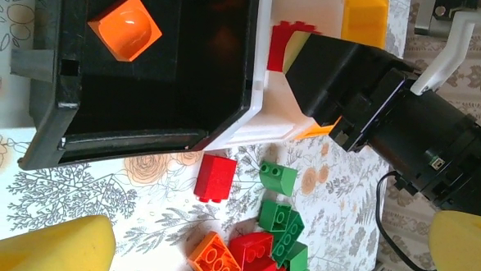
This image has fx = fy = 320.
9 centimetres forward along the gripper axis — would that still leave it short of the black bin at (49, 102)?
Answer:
no
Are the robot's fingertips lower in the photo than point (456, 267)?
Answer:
No.
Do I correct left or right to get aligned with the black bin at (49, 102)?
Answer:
Left, as far as I can tell.
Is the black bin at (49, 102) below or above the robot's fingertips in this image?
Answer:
The black bin at (49, 102) appears above the robot's fingertips in the image.
